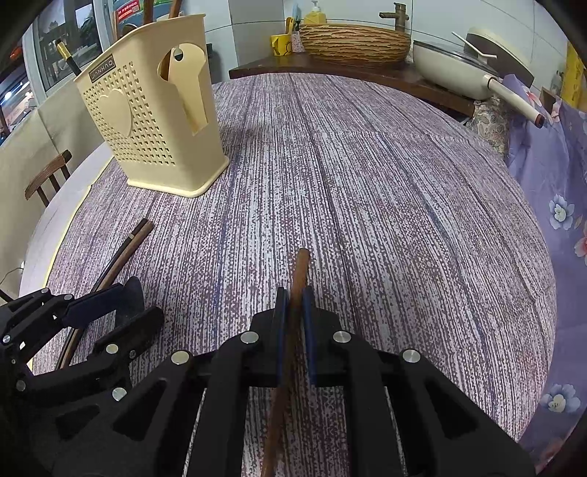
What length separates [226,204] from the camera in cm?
17.9

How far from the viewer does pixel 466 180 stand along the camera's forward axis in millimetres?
186

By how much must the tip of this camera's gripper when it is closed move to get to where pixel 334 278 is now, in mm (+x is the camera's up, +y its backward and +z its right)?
(11, -6, 23)

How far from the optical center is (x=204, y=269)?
0.472 ft

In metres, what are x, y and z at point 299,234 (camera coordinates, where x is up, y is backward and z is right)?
(0.002, -0.157, 0.004)

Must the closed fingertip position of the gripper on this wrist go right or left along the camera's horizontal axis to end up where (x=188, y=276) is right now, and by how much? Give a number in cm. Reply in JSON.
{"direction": "left", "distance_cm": 7.4}

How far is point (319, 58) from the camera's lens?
549mm

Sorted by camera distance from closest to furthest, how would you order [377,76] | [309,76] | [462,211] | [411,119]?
[462,211]
[411,119]
[309,76]
[377,76]

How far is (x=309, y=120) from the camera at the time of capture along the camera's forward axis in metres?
0.264

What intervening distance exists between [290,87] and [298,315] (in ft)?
1.364

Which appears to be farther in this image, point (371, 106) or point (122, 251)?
point (371, 106)

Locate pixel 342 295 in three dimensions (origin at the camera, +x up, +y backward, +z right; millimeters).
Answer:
(-35, -128, 29)

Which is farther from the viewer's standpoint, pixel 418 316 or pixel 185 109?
pixel 185 109

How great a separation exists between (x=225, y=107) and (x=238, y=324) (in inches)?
13.46

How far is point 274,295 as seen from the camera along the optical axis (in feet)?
0.428

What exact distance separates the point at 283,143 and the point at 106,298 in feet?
0.716

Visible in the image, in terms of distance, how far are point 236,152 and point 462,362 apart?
27.1 centimetres

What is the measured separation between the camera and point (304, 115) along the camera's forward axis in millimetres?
275

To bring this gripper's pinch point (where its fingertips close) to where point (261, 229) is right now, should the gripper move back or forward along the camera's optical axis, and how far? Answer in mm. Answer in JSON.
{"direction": "forward", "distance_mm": 32}

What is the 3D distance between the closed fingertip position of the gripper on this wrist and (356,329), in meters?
0.039

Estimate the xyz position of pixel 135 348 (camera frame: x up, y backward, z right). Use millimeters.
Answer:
(-57, -85, -81)

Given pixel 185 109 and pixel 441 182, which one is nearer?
pixel 185 109

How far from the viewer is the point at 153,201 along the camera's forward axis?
19.1cm

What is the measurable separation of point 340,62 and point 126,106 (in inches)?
25.27

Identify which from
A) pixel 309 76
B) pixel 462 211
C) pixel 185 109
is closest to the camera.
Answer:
pixel 185 109

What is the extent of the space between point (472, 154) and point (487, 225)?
141mm

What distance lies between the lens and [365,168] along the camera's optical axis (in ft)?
0.649
